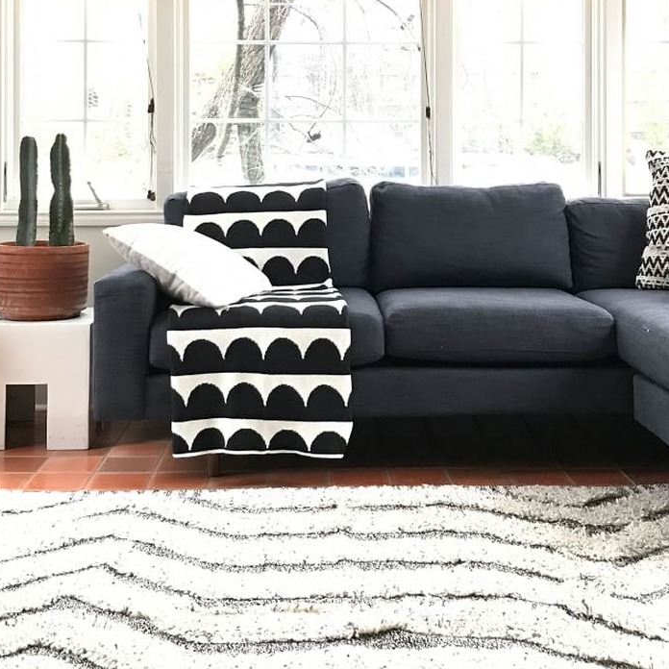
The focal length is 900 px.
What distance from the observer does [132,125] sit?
12.7 ft

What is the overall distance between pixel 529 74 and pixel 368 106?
2.41 ft

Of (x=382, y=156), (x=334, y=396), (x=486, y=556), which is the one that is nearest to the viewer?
(x=486, y=556)

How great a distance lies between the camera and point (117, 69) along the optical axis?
386 cm

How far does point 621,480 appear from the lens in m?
2.78

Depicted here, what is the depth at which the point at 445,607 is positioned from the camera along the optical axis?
1.81 metres

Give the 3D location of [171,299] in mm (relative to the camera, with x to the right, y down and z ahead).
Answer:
(-543, -117, 2988)

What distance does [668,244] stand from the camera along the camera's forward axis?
330cm

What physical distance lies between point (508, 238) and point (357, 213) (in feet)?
1.95

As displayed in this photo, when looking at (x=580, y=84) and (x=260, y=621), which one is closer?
(x=260, y=621)

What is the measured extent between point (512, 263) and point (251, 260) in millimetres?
994

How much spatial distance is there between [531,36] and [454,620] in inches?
117

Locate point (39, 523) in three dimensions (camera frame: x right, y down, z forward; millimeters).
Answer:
(-758, 486, 2316)

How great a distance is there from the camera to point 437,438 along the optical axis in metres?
3.30

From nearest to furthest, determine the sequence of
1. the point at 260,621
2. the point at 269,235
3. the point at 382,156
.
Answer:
the point at 260,621
the point at 269,235
the point at 382,156

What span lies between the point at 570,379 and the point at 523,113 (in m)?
1.58

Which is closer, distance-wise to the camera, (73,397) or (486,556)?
(486,556)

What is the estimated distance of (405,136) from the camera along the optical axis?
13.0ft

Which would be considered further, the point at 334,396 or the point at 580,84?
the point at 580,84

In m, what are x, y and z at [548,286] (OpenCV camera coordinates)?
(0.83, -0.18, 3.45)

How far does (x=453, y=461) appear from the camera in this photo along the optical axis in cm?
299

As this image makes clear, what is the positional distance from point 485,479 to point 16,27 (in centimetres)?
273

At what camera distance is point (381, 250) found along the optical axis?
11.4 ft
